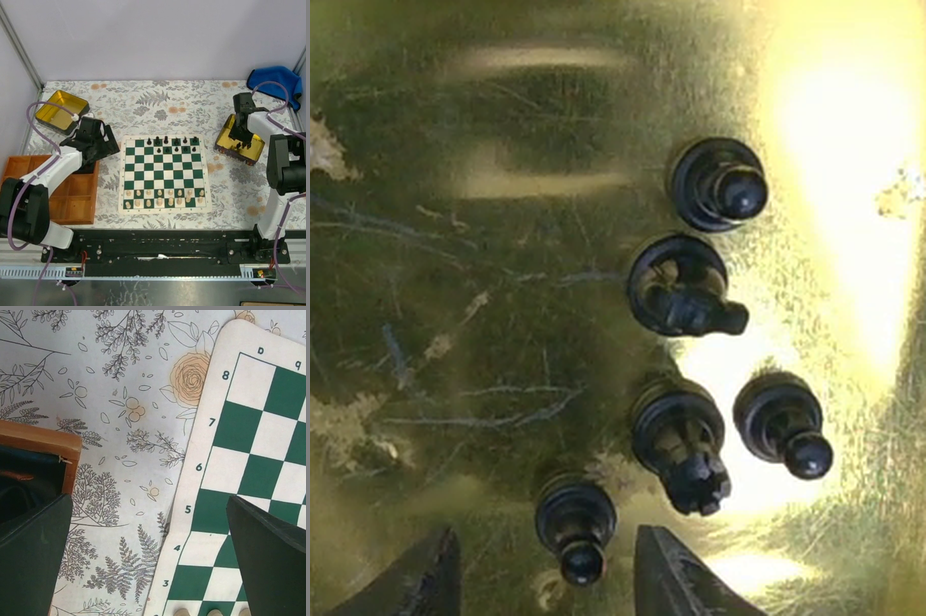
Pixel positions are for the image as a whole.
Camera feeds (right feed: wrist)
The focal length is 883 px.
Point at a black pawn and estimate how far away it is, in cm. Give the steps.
Location: (575, 527)
Edge pixels: (560, 572), (586, 480)
Span in the image = √((586 - 560)² + (572 - 480)²) = 96 px
Physical span ≈ 1.8 cm
Distance from the camera = focal length · physical span / span in the image = 883 · 1.8 / 96 = 16.6 cm
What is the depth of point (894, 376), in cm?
16.5
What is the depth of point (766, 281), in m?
0.158
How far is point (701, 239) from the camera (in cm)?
15.1
